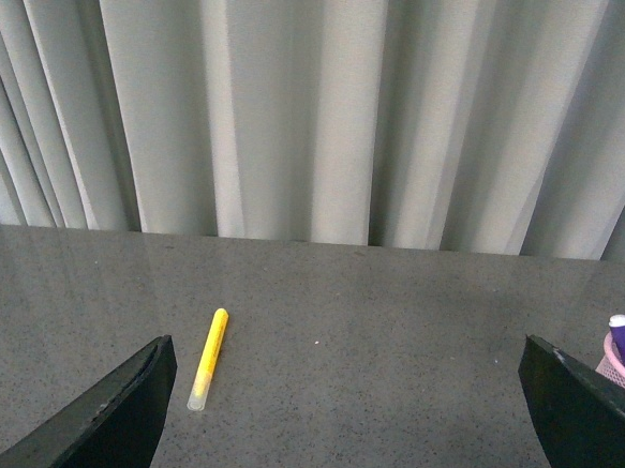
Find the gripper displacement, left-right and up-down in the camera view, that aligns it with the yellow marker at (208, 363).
Left by 10.4 cm, down by 23.0 cm.

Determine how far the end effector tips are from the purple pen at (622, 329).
34.2 cm.

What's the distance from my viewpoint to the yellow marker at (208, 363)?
42.5 cm.

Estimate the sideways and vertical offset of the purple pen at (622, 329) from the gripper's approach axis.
Right by 24.5 cm, down by 14.6 cm.

